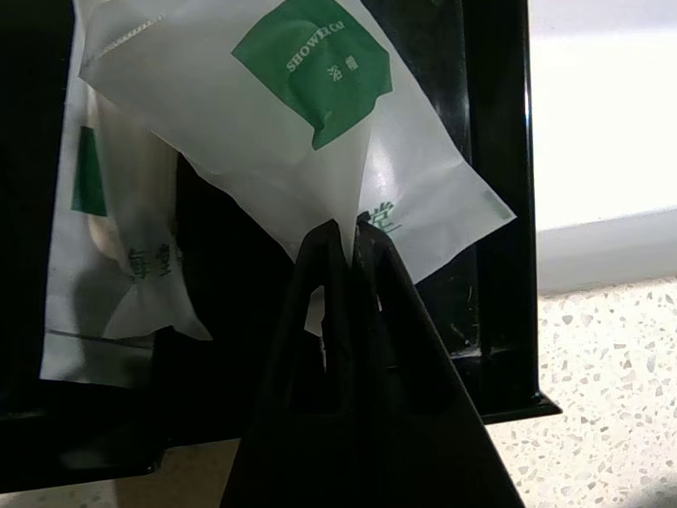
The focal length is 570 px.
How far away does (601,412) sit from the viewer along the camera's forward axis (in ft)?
0.759

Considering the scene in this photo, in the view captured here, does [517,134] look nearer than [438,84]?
Yes

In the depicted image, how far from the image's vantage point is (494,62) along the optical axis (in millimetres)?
182

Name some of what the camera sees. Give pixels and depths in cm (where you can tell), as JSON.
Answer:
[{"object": "open black box", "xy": [502, 295], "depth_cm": 19.7}, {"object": "green label", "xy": [298, 95]}]

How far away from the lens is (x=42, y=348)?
0.196 metres

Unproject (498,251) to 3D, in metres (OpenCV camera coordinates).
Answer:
(0.053, -0.001, 0.194)

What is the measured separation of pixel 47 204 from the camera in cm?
18.9

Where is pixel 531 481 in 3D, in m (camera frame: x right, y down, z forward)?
(0.077, 0.092, 0.231)

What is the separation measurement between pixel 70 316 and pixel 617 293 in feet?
0.681

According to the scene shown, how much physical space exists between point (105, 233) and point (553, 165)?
0.893ft

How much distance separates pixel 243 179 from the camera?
130 millimetres

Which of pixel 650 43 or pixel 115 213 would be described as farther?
pixel 650 43

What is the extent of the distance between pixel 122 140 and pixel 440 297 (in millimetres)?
123

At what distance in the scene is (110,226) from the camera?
18.6 centimetres

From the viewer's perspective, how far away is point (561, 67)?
0.358 m

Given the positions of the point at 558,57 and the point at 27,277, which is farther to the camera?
the point at 558,57

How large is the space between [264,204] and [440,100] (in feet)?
0.303

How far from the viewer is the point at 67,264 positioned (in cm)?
19.3
